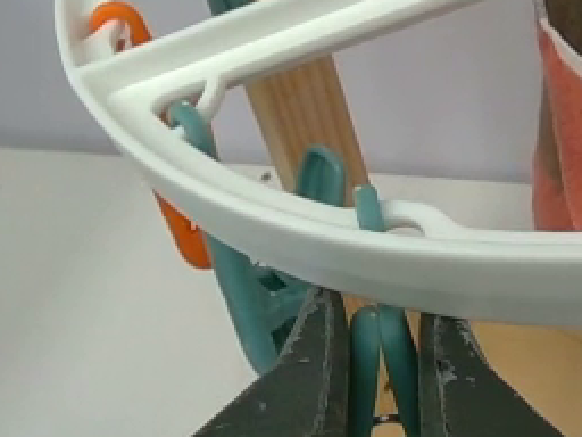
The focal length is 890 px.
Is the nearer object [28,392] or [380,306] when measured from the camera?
[380,306]

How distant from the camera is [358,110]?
779mm

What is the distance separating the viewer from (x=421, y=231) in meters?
0.125

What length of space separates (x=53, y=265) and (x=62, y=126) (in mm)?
180

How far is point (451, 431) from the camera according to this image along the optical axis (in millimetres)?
88

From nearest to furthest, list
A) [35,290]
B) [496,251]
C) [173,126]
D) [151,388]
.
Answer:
[496,251] → [173,126] → [151,388] → [35,290]

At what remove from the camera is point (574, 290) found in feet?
0.362

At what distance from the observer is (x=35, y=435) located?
0.706 meters

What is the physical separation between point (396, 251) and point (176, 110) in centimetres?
7.0

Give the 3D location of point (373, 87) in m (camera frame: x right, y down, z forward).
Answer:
(0.072, -0.111, 0.753)

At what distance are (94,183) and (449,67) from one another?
39.6 centimetres

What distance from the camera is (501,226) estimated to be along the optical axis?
28.56 inches

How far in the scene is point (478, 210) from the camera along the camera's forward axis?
0.747 m

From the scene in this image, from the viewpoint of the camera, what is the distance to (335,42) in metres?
0.171

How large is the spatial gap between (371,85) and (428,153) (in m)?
0.083

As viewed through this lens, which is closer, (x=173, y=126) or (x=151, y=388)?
(x=173, y=126)

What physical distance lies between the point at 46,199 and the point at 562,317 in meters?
0.856

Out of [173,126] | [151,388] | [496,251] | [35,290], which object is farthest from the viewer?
[35,290]

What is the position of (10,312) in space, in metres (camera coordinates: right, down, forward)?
(-0.241, 0.081, 0.819)

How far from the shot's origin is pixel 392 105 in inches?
29.93

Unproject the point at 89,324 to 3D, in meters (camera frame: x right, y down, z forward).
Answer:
(-0.165, 0.088, 0.777)

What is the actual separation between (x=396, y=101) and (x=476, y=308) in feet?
2.123
